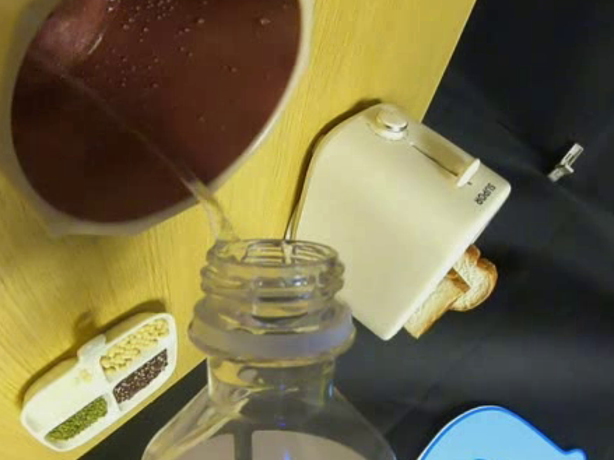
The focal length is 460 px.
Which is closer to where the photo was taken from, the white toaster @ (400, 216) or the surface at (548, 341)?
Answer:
white toaster @ (400, 216)
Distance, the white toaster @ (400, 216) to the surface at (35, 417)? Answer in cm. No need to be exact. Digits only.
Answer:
33
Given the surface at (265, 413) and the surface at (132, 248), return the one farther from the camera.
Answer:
surface at (132, 248)
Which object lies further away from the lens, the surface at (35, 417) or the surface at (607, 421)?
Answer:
surface at (607, 421)
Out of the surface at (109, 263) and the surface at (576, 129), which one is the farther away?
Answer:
surface at (576, 129)
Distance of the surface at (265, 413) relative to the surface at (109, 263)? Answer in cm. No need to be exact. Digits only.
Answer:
22
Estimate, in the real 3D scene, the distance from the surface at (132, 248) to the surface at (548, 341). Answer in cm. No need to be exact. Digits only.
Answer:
75
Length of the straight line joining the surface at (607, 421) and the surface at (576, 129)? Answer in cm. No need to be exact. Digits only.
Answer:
68
